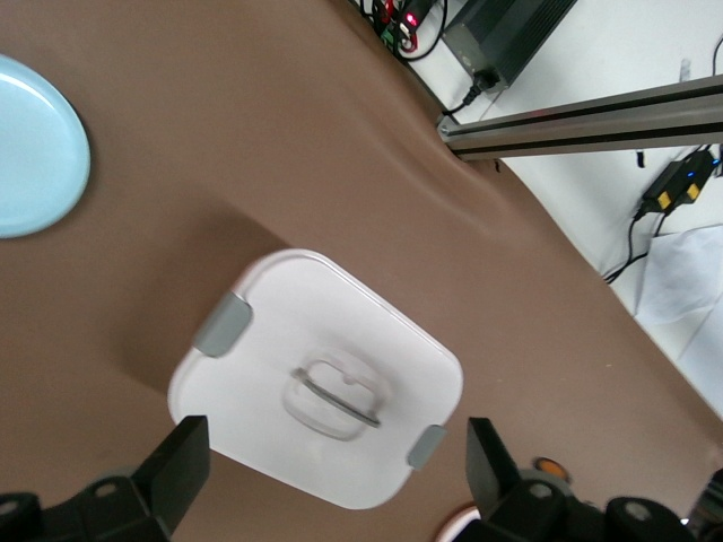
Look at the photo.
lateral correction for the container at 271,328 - Left: 9 cm.
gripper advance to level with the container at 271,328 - 29 cm.
